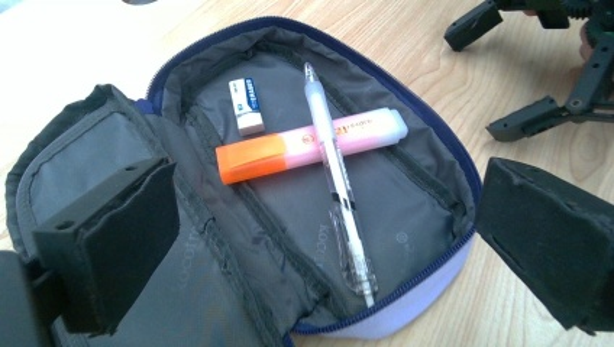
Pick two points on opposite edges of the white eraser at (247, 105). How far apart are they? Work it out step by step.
Real size ≈ 1.7 cm
Edge pixels: (233, 109), (257, 103)
Apparent size = √((257 - 233)² + (109 - 103)²) = 25 px
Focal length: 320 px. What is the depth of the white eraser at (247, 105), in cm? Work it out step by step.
Depth = focal length × real size / apparent size = 320 × 1.7 / 25 = 21.8 cm
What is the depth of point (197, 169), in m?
0.20
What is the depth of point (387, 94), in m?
0.22
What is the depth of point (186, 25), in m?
0.29
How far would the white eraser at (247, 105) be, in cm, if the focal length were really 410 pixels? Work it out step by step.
Depth = focal length × real size / apparent size = 410 × 1.7 / 25 = 27.9 cm
